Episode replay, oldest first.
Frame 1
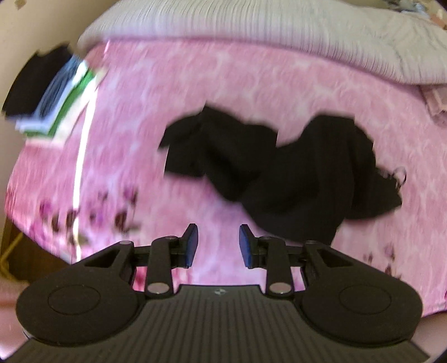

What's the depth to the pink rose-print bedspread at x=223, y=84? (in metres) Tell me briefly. Depth: 0.54 metres.
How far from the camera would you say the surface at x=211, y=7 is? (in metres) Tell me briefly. Roughly 0.54 metres from the viewpoint.
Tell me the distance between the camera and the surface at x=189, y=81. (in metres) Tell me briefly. Approximately 0.55 metres.
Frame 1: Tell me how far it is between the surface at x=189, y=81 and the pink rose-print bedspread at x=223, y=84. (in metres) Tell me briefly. roughly 0.10 metres
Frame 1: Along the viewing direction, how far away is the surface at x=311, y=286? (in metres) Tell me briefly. Approximately 0.06 metres.
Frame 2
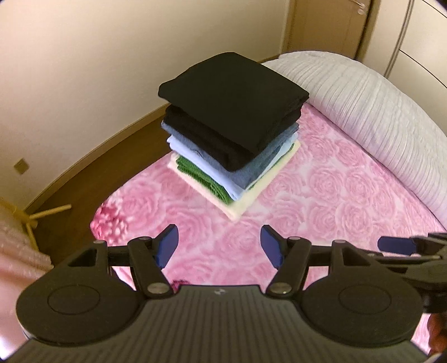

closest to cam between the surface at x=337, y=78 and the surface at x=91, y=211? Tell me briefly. I'd say the surface at x=337, y=78.
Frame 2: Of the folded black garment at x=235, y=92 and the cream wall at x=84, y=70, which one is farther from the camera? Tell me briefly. The cream wall lies farther out.
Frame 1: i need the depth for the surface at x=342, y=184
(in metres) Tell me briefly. Close to 0.31 metres.
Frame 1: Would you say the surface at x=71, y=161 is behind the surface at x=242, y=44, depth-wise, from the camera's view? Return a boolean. false
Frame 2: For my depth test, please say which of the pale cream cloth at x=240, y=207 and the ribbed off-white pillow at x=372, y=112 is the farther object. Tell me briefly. That would be the ribbed off-white pillow.
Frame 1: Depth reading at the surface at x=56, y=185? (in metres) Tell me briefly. I'd estimate 0.42 metres.
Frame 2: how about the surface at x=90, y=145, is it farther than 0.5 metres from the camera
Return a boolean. true
